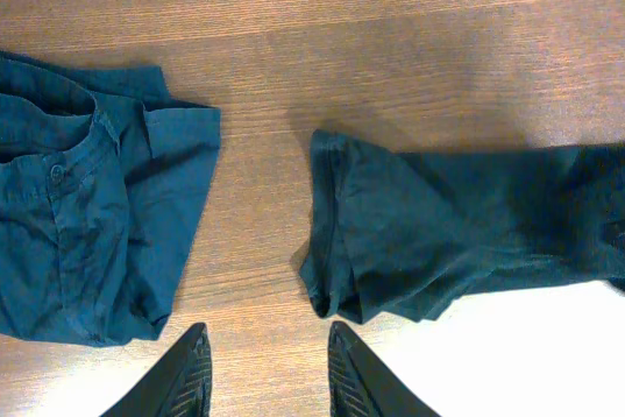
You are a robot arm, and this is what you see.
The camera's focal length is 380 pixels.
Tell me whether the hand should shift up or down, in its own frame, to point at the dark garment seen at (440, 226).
down
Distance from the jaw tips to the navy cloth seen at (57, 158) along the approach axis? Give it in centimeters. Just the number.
24.1
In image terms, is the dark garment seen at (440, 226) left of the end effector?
No
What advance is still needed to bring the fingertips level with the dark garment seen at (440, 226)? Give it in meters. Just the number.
0.256
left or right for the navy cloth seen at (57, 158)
left
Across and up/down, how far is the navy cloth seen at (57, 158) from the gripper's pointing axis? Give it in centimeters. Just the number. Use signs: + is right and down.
(-18.7, 3.3)
